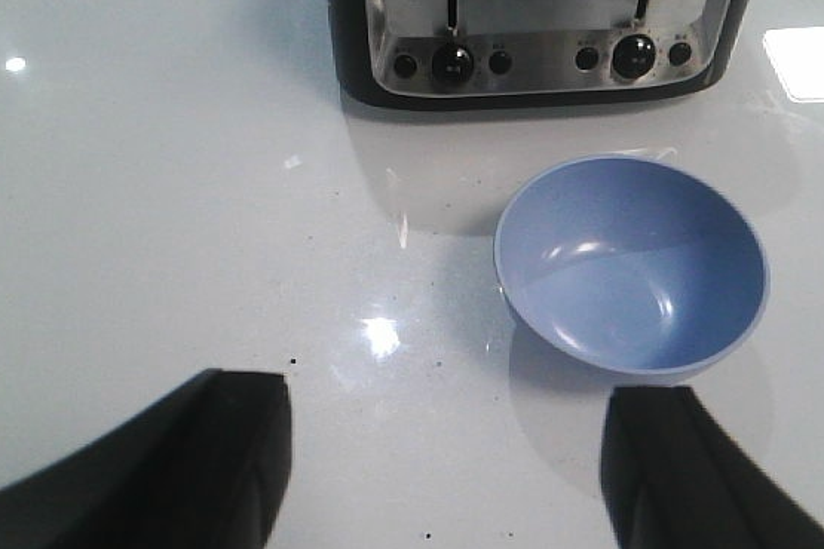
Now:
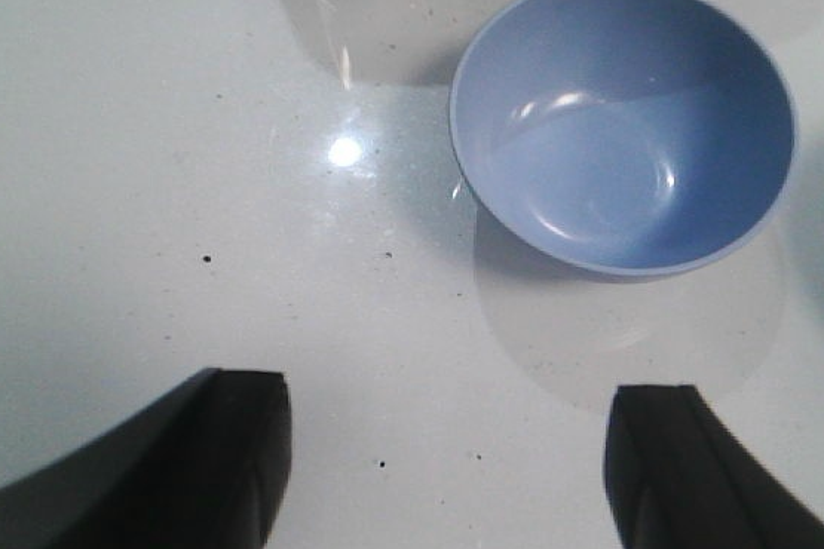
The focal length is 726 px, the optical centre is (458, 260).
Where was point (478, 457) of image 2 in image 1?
[510, 535]
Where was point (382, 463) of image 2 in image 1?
[427, 535]
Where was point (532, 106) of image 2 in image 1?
[558, 250]
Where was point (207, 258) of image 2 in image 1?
[293, 361]
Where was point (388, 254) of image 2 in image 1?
[438, 364]
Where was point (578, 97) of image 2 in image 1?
[595, 246]
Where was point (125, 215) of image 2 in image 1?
[230, 325]
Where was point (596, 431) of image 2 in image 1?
hidden
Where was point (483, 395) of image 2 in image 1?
[514, 483]
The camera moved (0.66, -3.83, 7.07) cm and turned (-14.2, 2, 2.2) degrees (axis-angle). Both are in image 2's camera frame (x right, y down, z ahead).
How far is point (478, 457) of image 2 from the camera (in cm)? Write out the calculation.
Match in image 1: (510, 535)
Lens distortion: small
Without the rotation = (510, 535) rotated by (14.2, -2, -2.2) degrees = (489, 341)
Parallax in y = 341 - 457 = -116 px
Pixels from centre = 341 - 260 = 81 px
Depth = (focal length · move down - pixels from centre · move ahead) / parallax = (726 · (-3.83) - 81 · 7.07) / (-116) = (-2780.58 - 572.67) / (-116) = -3353.25 / (-116) = 28.9 cm
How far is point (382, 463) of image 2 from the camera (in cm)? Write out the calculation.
Match in image 1: (427, 535)
Lens distortion: small
Without the rotation = (427, 535) rotated by (14.2, -2, -2.2) degrees = (411, 345)
Parallax in y = 345 - 463 = -118 px
Pixels from centre = 345 - 260 = 85 px
Depth = (focal length · move down - pixels from centre · move ahead) / parallax = (726 · (-3.83) - 85 · 7.07) / (-118) = (-2780.58 - 600.95) / (-118) = -3381.53 / (-118) = 28.7 cm
